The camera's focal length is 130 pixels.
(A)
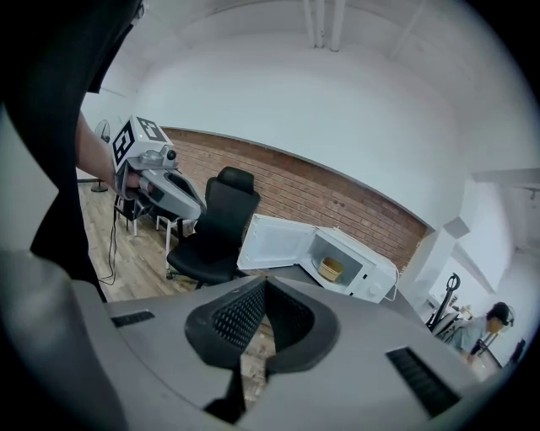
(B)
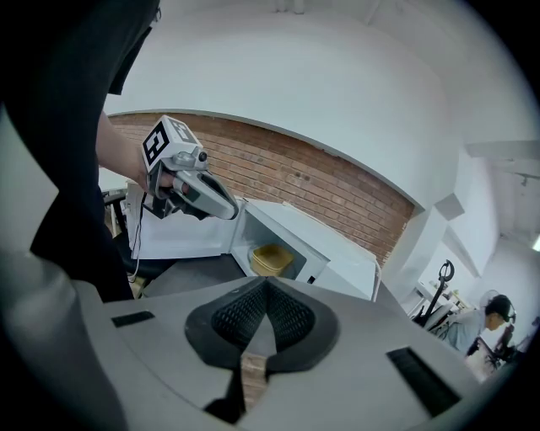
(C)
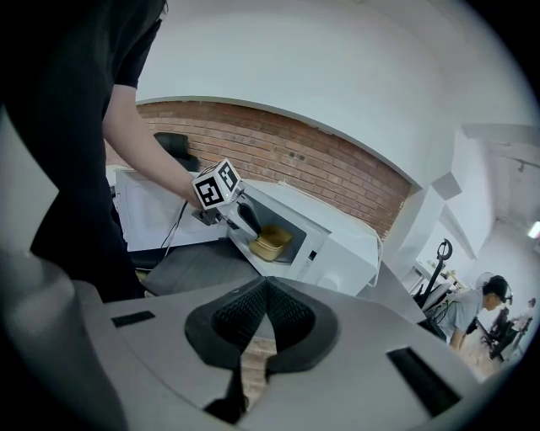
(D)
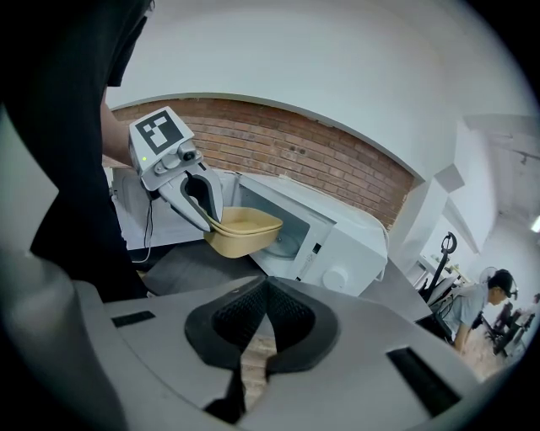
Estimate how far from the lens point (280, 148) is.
Approx. 80.4 cm.

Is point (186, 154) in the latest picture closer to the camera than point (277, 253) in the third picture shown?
Yes.

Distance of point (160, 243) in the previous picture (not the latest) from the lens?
Approx. 32.5 cm.

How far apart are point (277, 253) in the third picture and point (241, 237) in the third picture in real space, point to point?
Approx. 16.8 cm.

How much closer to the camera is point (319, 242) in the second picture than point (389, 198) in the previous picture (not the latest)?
57.5 cm.

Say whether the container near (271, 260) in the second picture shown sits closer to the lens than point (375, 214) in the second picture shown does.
Yes.

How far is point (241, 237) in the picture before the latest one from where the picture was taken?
Approx. 47.7 cm.

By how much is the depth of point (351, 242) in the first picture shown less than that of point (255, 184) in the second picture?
33.6 cm.

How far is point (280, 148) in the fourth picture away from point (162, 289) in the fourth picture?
Approx. 91.7 cm.

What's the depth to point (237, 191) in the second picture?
Approx. 95.5 cm.

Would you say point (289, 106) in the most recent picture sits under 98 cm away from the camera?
Yes.

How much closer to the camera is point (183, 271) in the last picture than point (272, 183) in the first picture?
87.5 cm.

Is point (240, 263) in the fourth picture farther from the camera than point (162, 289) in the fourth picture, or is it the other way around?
Point (240, 263) in the fourth picture.

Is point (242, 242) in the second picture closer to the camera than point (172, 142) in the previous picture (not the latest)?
Yes.

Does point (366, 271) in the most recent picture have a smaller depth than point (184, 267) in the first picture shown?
Yes.

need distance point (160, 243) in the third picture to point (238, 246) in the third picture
Approx. 26.5 cm.

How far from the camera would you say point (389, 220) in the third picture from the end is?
Approx. 85.9 cm.

